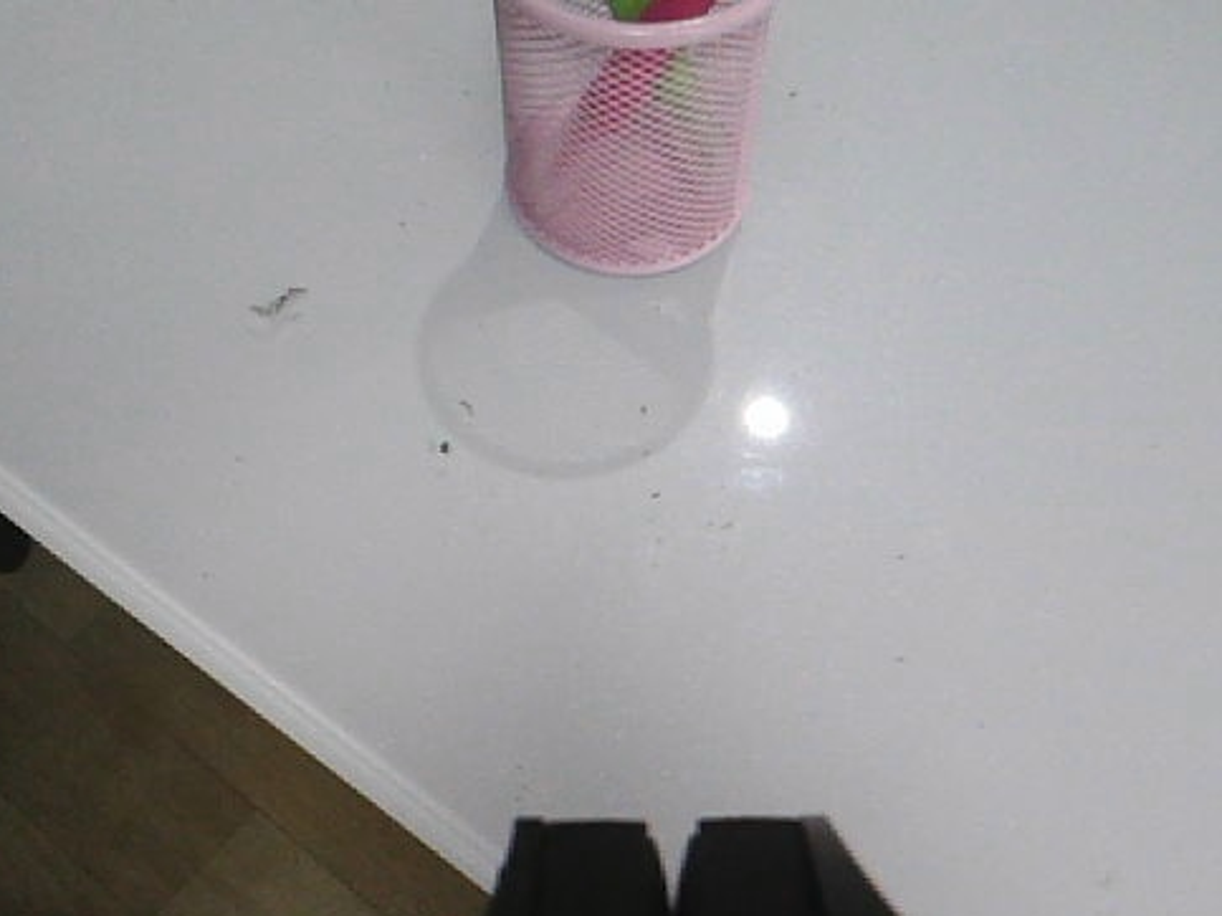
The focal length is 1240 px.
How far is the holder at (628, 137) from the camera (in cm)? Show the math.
Real size ~ 7.3 cm
Opposite edges: (504, 137), (747, 137)
Size in the image = 747 - 504 = 243 px
Depth = focal length * real size / size in the image = 1240 * 7.3 / 243 = 37.3 cm
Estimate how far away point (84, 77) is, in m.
0.431
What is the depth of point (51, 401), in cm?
37.7
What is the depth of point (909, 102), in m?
0.442
